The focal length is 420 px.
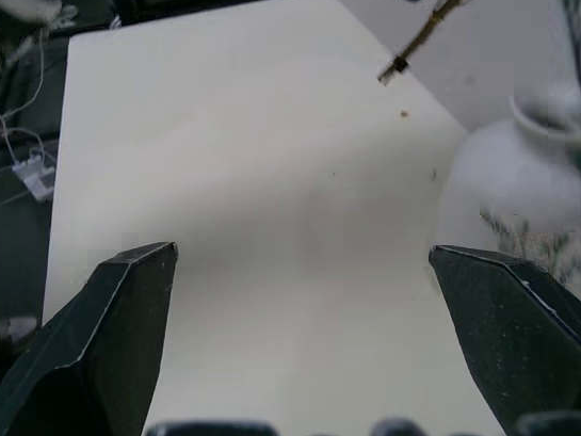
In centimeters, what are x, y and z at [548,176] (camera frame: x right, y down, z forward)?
(12.8, -2.1, 21.4)

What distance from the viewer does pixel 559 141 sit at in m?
0.210

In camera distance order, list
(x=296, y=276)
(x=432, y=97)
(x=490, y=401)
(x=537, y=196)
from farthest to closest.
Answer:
(x=432, y=97)
(x=296, y=276)
(x=537, y=196)
(x=490, y=401)

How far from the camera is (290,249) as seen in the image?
33.8cm

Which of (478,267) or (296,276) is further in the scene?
(296,276)

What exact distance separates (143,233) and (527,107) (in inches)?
11.36

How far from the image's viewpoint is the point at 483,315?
0.275 ft

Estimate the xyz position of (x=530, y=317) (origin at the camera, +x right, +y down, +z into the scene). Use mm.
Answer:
(39, 16, 71)

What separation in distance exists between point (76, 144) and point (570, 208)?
0.433 metres

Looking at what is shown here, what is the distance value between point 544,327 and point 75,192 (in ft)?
1.326

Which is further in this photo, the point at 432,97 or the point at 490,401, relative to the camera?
the point at 432,97

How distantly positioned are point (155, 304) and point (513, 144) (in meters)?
0.205

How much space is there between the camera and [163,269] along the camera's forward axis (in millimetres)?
93

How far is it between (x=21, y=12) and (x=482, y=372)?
244 millimetres

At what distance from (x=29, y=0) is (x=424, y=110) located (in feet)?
1.231

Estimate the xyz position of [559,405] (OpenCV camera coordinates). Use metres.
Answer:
(0.041, 0.029, 0.066)

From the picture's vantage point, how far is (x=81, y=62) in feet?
1.795

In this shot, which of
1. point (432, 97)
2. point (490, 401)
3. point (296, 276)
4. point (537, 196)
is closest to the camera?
point (490, 401)

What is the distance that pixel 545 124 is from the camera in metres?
0.220

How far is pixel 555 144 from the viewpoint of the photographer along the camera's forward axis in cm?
21.0

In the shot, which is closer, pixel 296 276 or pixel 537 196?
pixel 537 196

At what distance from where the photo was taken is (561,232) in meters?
0.225

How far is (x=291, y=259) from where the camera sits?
0.332 metres
